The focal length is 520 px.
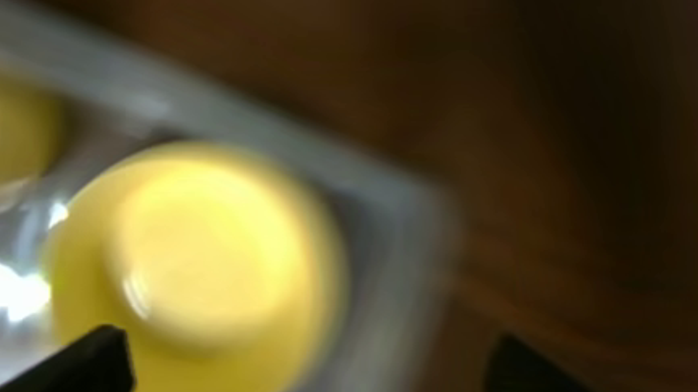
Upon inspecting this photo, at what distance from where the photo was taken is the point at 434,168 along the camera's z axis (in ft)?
0.972

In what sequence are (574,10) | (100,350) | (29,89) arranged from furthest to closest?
(574,10), (29,89), (100,350)

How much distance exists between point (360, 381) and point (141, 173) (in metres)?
0.166

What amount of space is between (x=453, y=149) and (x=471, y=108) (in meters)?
0.024

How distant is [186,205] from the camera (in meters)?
0.271

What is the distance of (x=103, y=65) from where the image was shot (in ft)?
0.847

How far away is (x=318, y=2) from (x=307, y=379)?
206mm

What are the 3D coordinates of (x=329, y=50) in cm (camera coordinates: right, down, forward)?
(-1.1, -7.8, 28.0)

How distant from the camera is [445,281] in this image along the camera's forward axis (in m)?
0.303

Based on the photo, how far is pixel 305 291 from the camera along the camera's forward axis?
28.4 cm

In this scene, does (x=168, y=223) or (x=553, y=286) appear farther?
(x=553, y=286)

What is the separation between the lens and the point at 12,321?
26.0 centimetres

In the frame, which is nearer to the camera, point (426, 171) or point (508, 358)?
point (508, 358)

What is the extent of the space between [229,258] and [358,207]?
0.075 meters

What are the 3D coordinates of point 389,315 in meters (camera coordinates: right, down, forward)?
(0.022, 0.067, 0.299)

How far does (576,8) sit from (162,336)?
292 mm

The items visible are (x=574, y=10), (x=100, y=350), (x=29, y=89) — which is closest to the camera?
(x=100, y=350)

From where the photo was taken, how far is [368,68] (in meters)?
0.284

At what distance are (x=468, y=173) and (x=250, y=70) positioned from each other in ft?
0.436

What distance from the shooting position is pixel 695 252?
331 millimetres

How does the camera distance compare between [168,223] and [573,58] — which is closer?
[168,223]

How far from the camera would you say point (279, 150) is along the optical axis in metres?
0.279

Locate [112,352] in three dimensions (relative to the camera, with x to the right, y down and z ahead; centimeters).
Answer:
(-4.1, 2.7, 8.8)
